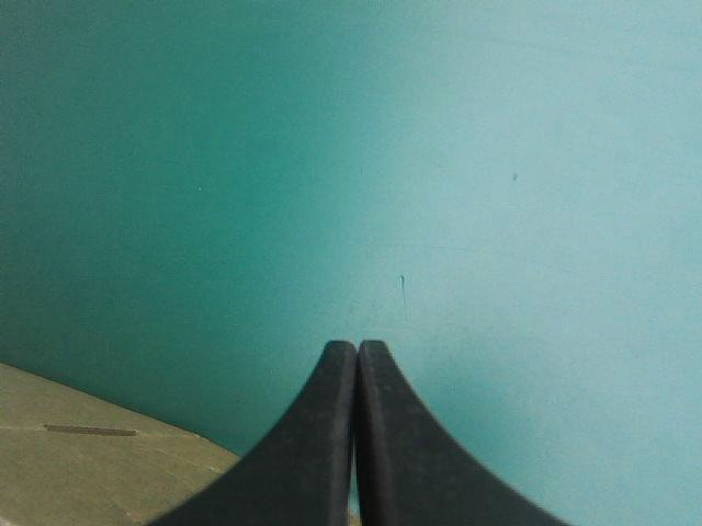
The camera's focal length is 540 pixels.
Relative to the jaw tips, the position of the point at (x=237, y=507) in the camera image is lower.
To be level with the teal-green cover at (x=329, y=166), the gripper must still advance 236 mm.
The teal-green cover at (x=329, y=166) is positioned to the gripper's left.
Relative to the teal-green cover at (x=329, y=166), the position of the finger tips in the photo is lower.
